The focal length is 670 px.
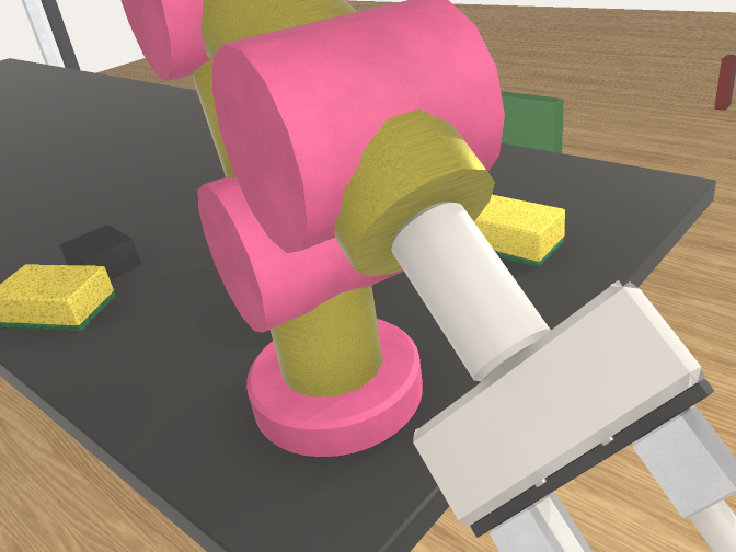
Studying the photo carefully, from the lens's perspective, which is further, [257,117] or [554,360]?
[257,117]

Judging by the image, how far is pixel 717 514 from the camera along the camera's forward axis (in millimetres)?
236

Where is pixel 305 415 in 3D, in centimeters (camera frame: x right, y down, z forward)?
(-4.5, 9.9, 47.5)

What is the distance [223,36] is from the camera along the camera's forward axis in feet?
1.162

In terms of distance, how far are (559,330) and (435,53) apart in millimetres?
141

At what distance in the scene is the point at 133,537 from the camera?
1325 millimetres

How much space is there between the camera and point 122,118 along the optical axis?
130.3 cm

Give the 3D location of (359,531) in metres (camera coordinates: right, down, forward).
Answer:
(-0.005, 0.164, 0.428)

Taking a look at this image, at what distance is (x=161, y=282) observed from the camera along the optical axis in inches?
29.05

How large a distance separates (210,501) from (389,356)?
0.165 m

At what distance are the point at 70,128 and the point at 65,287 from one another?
728 mm

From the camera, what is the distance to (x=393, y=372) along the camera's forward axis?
0.502 meters

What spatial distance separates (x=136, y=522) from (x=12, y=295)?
83.6cm

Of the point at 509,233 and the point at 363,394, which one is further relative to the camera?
the point at 509,233

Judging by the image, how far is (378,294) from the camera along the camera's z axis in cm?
66.1

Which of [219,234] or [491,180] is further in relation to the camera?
[219,234]

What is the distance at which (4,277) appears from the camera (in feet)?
2.606
